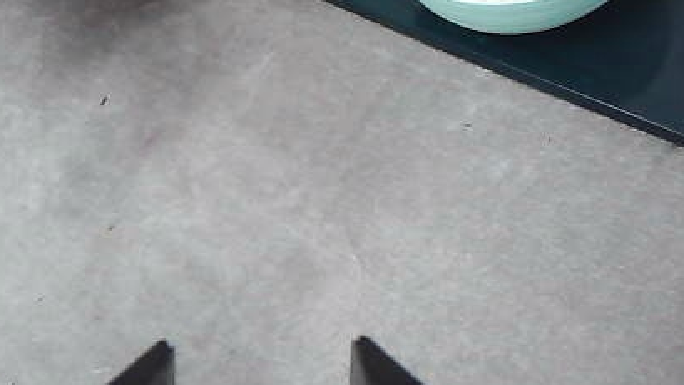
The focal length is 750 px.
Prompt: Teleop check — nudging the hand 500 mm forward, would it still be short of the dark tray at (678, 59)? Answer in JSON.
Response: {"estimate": false}

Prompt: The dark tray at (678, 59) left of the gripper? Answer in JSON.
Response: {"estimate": false}

